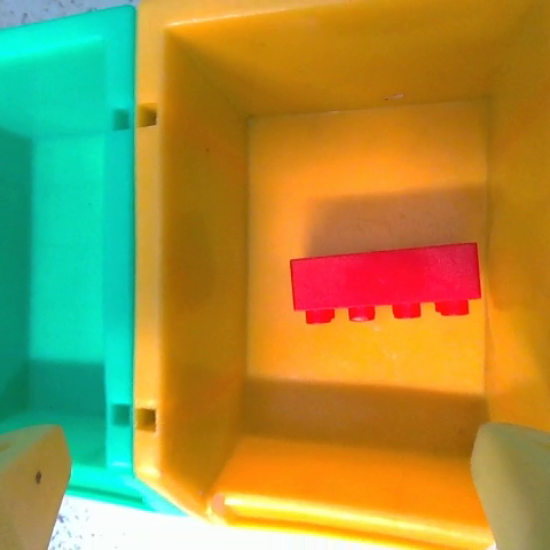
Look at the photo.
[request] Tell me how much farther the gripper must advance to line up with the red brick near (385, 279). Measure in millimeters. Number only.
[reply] 74
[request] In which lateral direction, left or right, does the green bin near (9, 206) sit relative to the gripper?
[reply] left
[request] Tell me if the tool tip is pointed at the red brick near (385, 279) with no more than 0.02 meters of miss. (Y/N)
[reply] N
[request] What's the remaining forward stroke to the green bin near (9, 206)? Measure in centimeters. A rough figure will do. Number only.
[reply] 15
